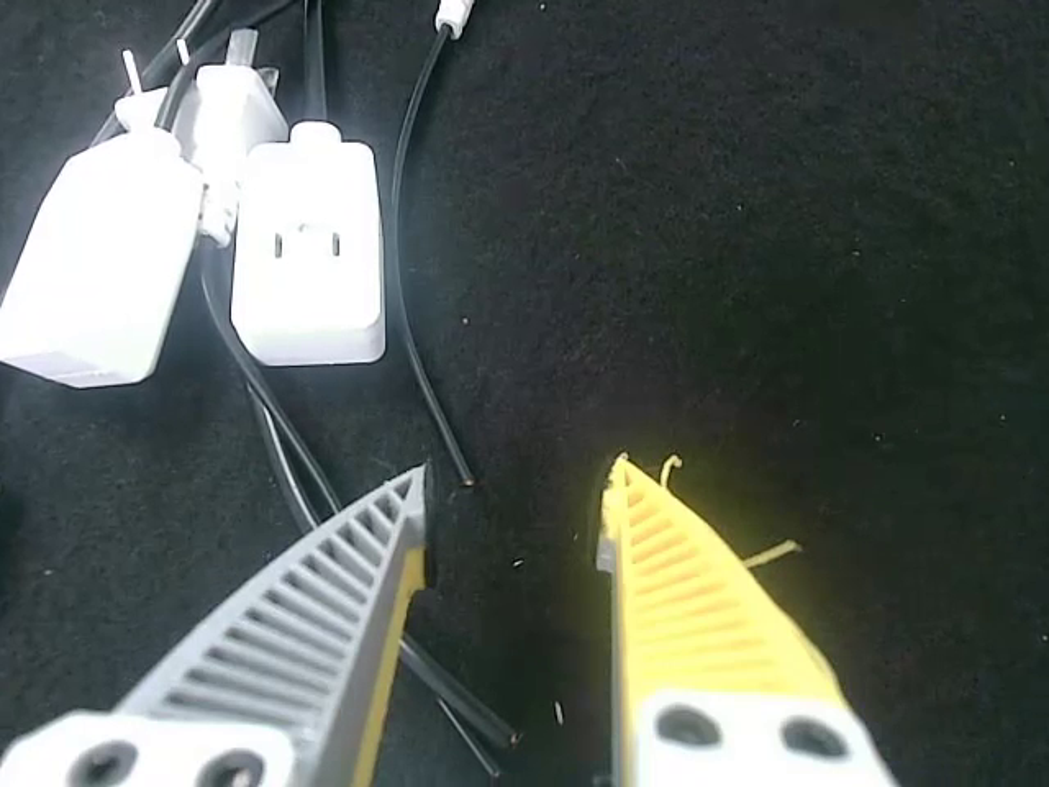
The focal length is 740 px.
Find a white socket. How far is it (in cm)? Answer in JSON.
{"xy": [308, 253], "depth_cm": 15.9}
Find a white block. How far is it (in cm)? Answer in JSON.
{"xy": [99, 271], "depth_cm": 15.0}
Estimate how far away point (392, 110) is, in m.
0.207
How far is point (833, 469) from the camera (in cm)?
17.6
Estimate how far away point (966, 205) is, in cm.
20.9
